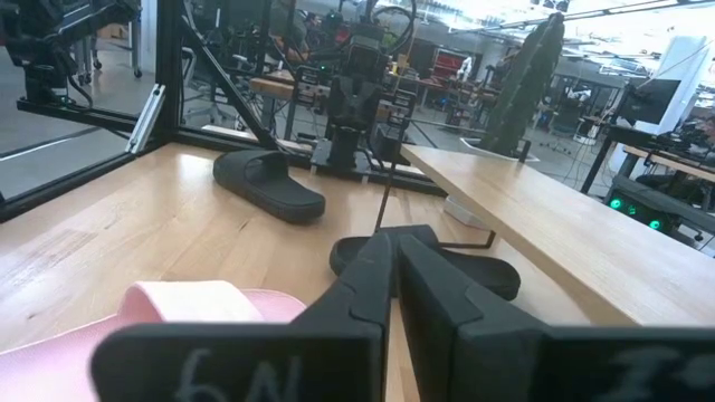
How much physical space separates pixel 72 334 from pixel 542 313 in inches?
18.79

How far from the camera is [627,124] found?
3507mm

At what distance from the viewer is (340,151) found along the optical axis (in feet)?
2.467

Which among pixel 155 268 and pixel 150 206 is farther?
pixel 150 206

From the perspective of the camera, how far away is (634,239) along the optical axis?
324 millimetres

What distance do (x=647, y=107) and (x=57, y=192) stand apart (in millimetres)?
4329

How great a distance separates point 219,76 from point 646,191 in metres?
3.408

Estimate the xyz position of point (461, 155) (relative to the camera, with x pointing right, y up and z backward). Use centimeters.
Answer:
(14.9, 6.2, -50.7)

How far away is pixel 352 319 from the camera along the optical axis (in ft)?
0.199

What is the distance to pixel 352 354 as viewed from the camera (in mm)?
35

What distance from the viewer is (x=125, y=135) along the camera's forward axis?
72.6 centimetres

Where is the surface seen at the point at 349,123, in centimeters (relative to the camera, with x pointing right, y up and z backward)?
(-1.1, 15.3, -72.6)

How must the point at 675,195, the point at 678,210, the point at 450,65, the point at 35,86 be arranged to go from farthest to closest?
the point at 450,65, the point at 675,195, the point at 678,210, the point at 35,86

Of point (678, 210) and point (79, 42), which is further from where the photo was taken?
point (678, 210)

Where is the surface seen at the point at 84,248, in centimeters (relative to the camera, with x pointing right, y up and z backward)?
(-28.5, -5.1, -38.2)

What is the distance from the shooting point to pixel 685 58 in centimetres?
332.4

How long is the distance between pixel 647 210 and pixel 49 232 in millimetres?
3494

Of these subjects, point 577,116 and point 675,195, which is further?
point 577,116

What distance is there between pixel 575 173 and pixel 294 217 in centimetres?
420.1

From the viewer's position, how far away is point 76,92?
2.516 ft

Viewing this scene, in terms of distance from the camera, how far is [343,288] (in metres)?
0.072

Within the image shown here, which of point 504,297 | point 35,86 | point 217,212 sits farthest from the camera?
point 35,86

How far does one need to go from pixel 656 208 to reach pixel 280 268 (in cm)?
326.7
